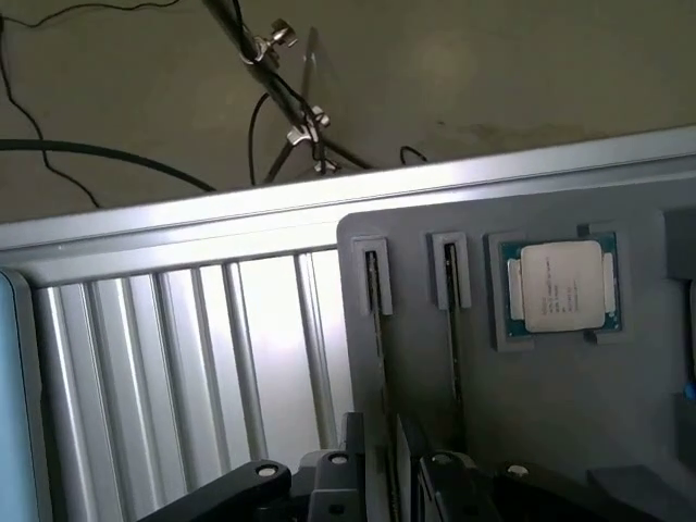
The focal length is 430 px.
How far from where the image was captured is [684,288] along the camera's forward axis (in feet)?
0.685

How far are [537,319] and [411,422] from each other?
0.104m

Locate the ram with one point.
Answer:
(375, 327)

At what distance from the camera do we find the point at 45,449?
229mm

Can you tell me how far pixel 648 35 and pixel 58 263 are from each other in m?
1.341

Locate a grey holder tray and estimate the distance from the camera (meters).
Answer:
[544, 425], 0.218 meters

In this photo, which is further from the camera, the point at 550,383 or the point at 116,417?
the point at 116,417

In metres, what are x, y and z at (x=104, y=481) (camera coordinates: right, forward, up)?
(-0.137, 0.239, -0.122)

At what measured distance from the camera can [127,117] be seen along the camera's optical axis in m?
1.114

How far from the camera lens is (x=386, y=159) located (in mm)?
1082

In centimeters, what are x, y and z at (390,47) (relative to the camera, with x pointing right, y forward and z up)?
(11.1, 107.9, 55.5)

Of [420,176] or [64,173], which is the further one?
[64,173]

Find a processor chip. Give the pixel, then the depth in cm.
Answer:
[560, 285], 20.1 cm

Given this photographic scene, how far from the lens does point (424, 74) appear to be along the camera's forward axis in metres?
1.079

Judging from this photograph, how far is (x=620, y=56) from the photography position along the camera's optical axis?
41.40 inches

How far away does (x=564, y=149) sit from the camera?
216 mm

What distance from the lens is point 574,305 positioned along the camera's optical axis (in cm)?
20.1

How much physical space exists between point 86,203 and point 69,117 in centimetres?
23.4

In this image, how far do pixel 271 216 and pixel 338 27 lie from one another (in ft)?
3.383

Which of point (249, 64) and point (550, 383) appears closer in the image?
point (550, 383)
